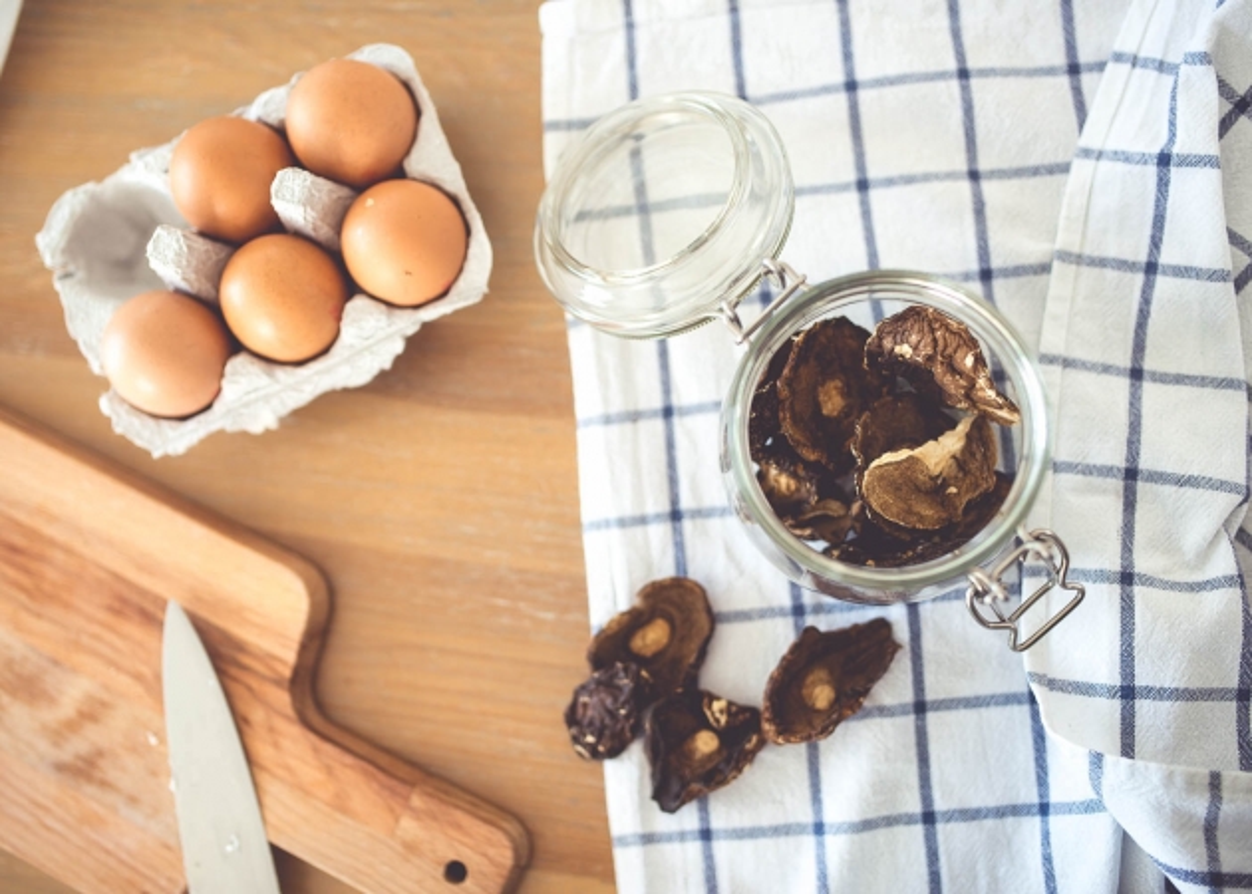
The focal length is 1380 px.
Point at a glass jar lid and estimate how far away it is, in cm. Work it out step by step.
Pixel: (664, 213)
Edges: (557, 297), (774, 130)
Size in the image = sqrt((774 - 557)^2 + (297 - 130)^2) = 274 px
Actual size: about 9.2 cm
Depth = focal length * actual size / size in the image = 1380 * 9.2 / 274 = 46.3 cm
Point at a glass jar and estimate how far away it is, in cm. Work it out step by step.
Pixel: (710, 253)
Edges: (587, 134), (1060, 618)
Size in the image = sqrt((1060 - 587)^2 + (618 - 134)^2) = 677 px
Actual size: about 21.5 cm
Depth = focal length * actual size / size in the image = 1380 * 21.5 / 677 = 43.8 cm
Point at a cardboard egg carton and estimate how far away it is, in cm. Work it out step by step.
Pixel: (179, 259)
Edges: (64, 306), (481, 219)
Size in the image = sqrt((481 - 64)^2 + (306 - 219)^2) = 426 px
Actual size: about 14.9 cm
Depth = focal length * actual size / size in the image = 1380 * 14.9 / 426 = 48.3 cm
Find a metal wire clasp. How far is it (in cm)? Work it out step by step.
Pixel: (998, 593)
Edges: (982, 624), (1064, 547)
Size in the image = sqrt((1064 - 982)^2 + (624 - 547)^2) = 112 px
Actual size: about 3.2 cm
Depth = focal length * actual size / size in the image = 1380 * 3.2 / 112 = 39.4 cm
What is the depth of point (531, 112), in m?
0.516
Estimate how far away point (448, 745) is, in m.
0.495
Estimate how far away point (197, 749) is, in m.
0.493
